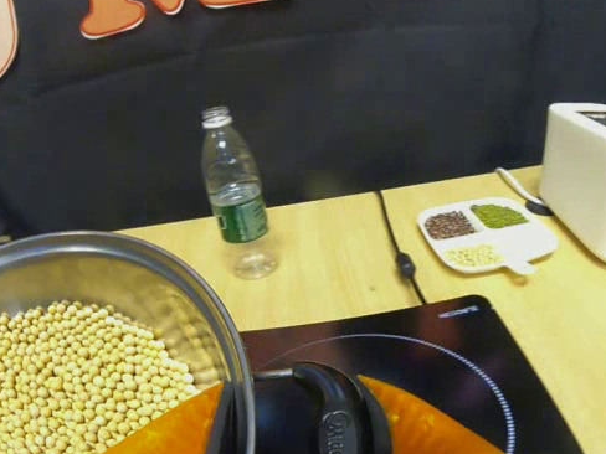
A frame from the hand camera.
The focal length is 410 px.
What distance is there between the spot at pixel (139, 218) and the induction cooktop at (447, 349)?

24.9 inches

What distance is there between the spot at pixel (388, 113) and the spot at pixel (334, 356)?

19.7 inches

What distance is there between the spot at pixel (497, 72) and the spot at pixel (65, 288)?

28.9 inches

What distance is there between the spot at pixel (51, 26) and the spot at pixel (80, 310)?

24.0 inches

How far into the scene is the spot at pixel (51, 26), counting from the camera?

19.8 inches

Tell me how far into the scene the spot at pixel (497, 72) sits, measured from the camera.

24.0 inches

closest to cam between the induction cooktop at (447, 349) and the spot at pixel (139, 218)?

the induction cooktop at (447, 349)

Now determine: the spot at pixel (388, 113) or the spot at pixel (80, 310), which is farther from the camera?

the spot at pixel (388, 113)

